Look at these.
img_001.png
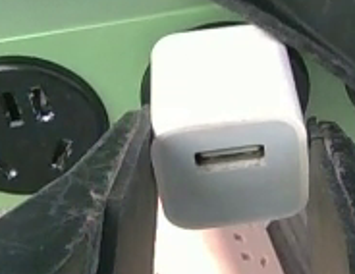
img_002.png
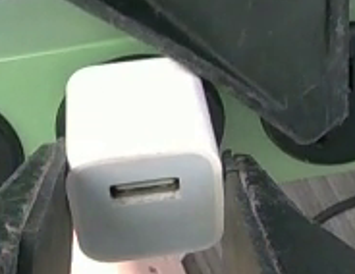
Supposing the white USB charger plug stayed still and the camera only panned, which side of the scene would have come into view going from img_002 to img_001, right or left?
left
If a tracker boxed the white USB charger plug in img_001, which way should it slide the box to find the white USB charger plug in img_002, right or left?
left
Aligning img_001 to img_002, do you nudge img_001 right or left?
left
